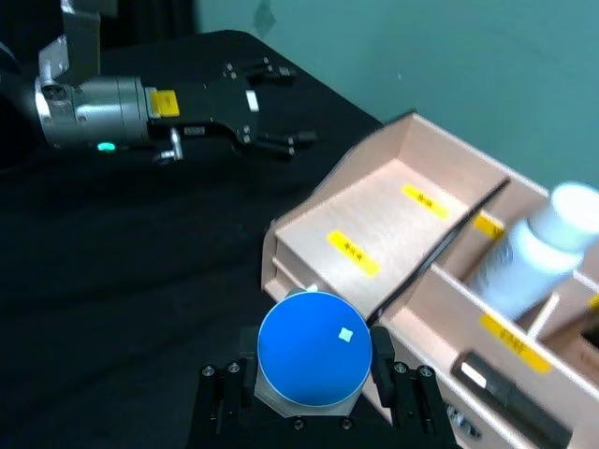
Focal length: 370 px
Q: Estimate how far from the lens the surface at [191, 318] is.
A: 337 mm
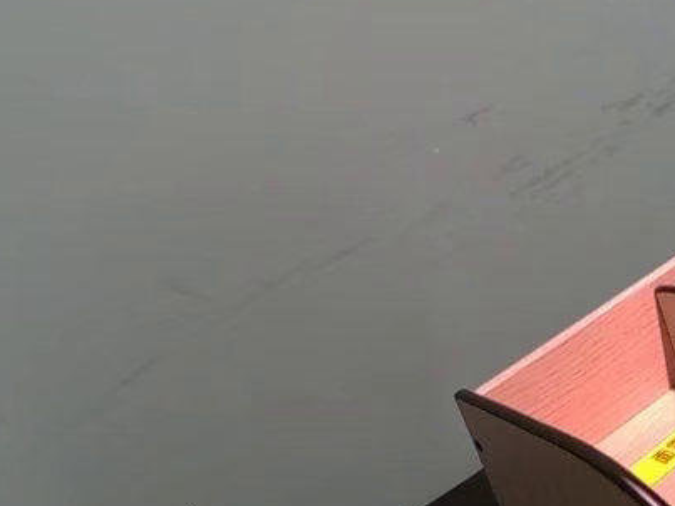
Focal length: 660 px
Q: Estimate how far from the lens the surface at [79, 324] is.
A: 383 mm
